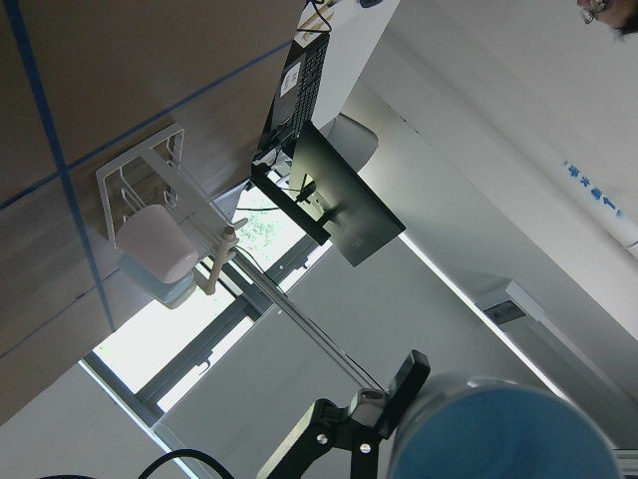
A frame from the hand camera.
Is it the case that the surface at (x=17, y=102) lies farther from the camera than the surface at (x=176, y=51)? nope
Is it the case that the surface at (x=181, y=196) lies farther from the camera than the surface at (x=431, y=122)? nope
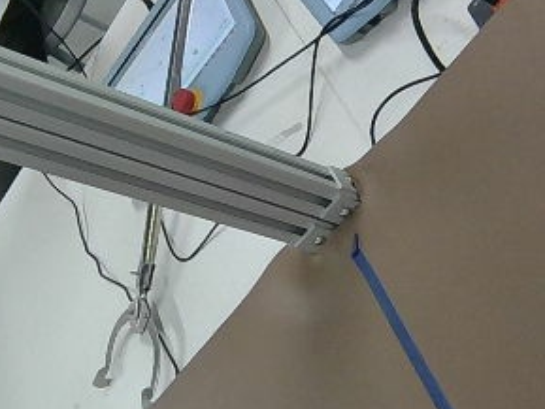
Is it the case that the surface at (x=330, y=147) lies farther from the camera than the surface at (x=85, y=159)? yep
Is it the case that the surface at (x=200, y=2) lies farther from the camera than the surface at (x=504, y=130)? yep
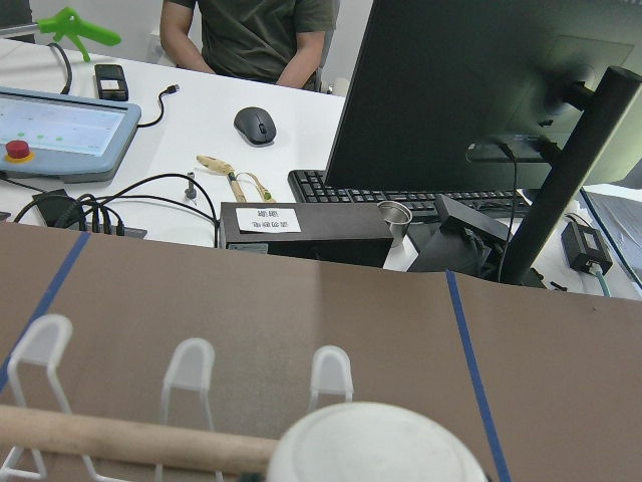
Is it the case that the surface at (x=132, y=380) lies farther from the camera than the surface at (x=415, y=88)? nope
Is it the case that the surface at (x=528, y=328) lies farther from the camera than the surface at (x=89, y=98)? nope
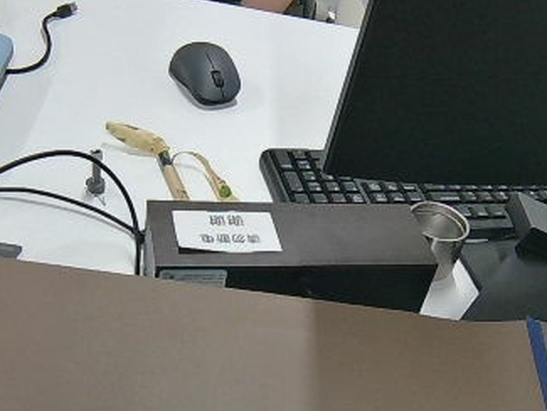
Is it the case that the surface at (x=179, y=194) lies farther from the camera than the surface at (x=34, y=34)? nope
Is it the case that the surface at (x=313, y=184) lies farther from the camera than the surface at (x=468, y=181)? yep
